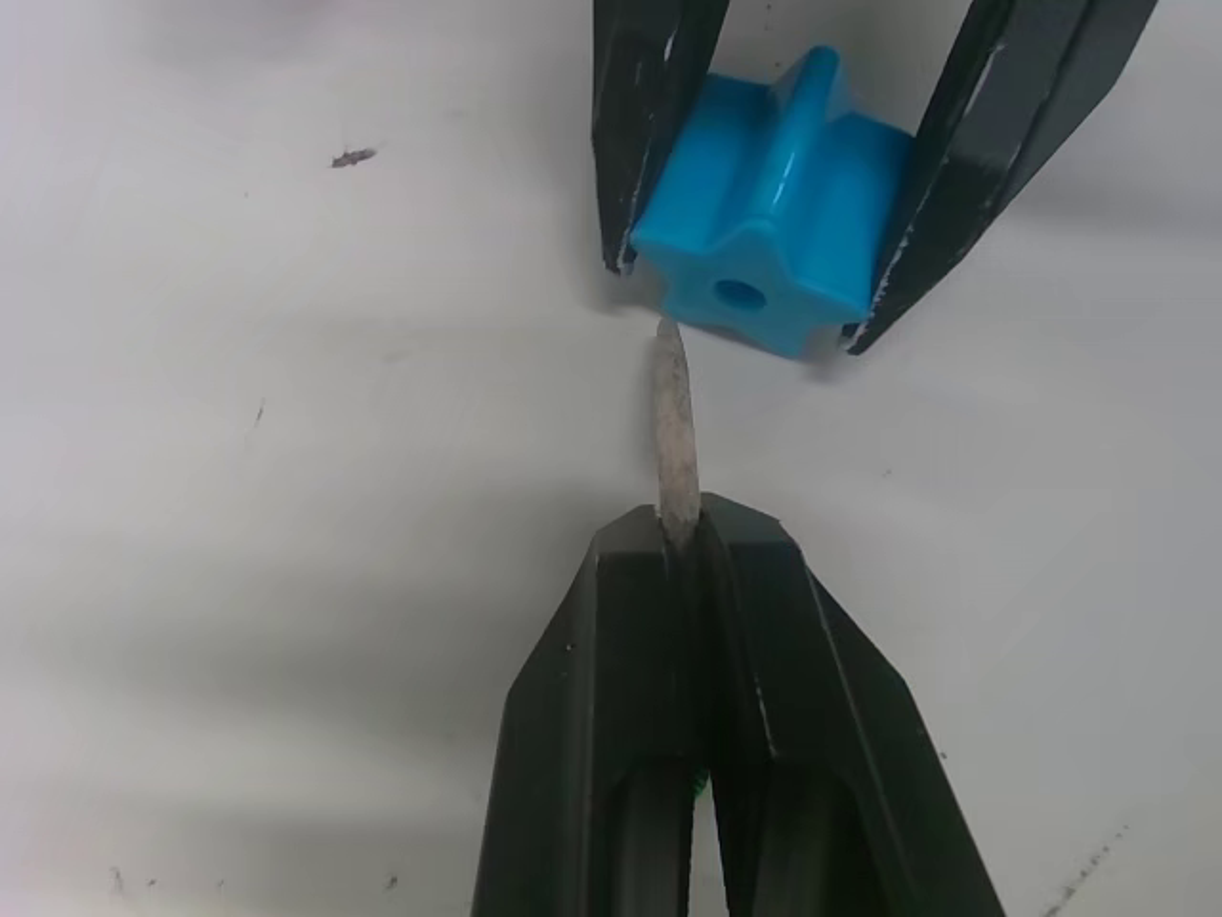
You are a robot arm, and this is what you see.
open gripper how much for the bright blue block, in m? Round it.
Just about 0.03 m.
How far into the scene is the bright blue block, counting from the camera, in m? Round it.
About 0.09 m from the camera.
